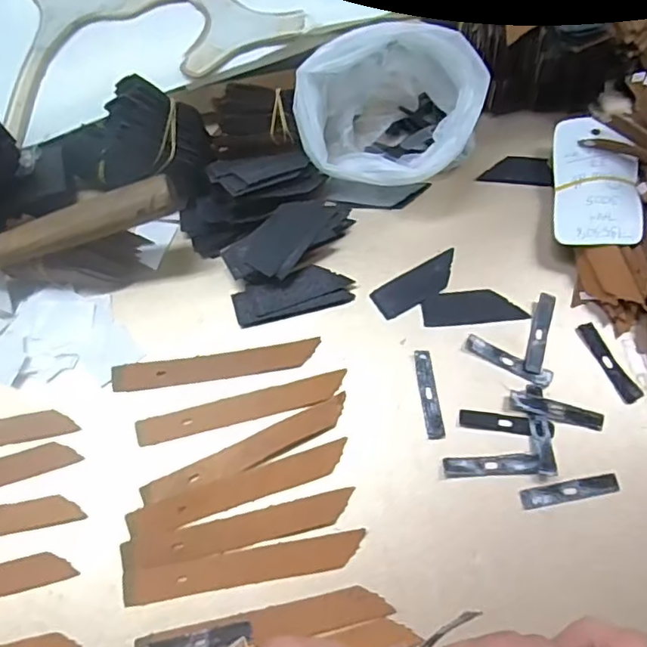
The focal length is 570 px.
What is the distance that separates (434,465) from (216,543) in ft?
0.418

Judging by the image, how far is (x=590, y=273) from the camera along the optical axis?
36.2 cm

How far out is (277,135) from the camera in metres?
0.407

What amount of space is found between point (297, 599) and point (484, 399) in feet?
0.499

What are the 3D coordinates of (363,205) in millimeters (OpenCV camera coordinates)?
(28, -83, 403)

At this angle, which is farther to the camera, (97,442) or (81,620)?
(97,442)

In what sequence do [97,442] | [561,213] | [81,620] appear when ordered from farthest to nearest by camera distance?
1. [561,213]
2. [97,442]
3. [81,620]

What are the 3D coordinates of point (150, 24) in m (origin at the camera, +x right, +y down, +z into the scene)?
(-0.130, -0.224, 0.430)

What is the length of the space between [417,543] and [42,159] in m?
0.353

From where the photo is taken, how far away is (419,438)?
330 millimetres

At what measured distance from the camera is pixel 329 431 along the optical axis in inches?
13.13

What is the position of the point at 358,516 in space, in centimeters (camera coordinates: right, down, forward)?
(1.9, 10.6, 31.3)

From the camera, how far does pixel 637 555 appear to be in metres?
0.300

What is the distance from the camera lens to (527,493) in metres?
0.316

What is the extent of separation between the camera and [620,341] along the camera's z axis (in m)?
0.352

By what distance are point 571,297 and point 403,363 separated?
0.387 feet

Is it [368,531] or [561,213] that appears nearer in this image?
[368,531]

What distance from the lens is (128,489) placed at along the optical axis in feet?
1.050

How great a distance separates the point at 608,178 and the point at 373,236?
0.158 metres

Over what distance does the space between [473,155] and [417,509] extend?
0.830 ft

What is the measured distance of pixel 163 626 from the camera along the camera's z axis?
0.291 meters

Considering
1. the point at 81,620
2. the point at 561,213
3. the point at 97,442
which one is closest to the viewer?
the point at 81,620

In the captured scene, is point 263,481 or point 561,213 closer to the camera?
point 263,481
